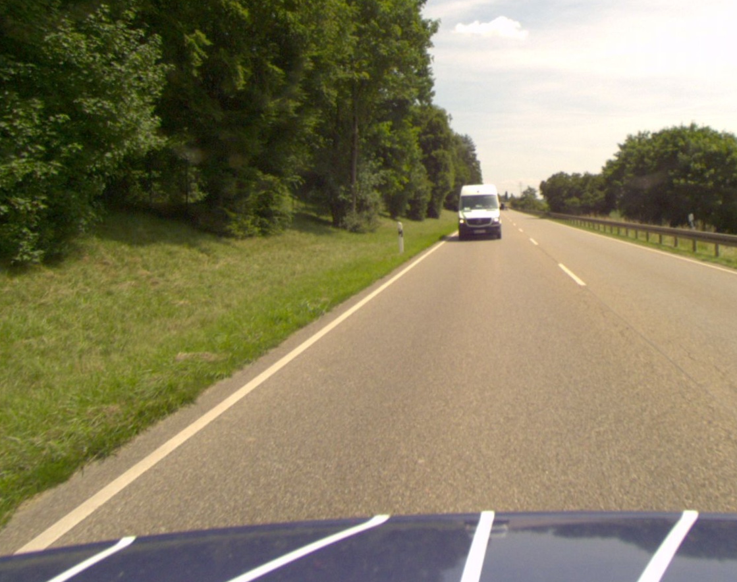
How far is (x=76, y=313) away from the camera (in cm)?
1117

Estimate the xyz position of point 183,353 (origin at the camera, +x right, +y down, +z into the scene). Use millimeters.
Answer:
(-2047, 693, 7864)

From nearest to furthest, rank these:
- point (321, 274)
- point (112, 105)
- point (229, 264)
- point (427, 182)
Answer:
point (112, 105) → point (321, 274) → point (229, 264) → point (427, 182)

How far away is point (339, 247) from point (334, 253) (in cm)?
213

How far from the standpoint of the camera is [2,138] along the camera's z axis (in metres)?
12.0

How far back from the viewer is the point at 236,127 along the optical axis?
68.6 feet

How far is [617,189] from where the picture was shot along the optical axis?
199ft

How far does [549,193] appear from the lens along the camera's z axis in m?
69.8

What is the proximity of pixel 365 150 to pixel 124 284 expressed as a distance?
2875cm

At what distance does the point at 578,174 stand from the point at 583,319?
2530 inches

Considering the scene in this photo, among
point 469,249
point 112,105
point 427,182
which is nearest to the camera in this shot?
point 112,105

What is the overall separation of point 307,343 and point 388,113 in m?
36.6

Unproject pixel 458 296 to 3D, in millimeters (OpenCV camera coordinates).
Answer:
(1795, 93, 11149)

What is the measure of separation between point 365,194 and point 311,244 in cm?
1070

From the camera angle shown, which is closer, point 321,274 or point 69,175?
point 69,175

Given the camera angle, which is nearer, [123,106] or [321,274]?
[123,106]

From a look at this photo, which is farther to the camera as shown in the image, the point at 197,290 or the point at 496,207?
the point at 496,207

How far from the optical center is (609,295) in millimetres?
10197

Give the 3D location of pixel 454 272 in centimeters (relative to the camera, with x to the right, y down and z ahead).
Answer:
(233, -48, 1515)

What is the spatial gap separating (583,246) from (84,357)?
18.0m

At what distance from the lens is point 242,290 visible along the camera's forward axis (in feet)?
46.8

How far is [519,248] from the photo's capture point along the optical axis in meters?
21.2

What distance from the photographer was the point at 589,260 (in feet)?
54.4
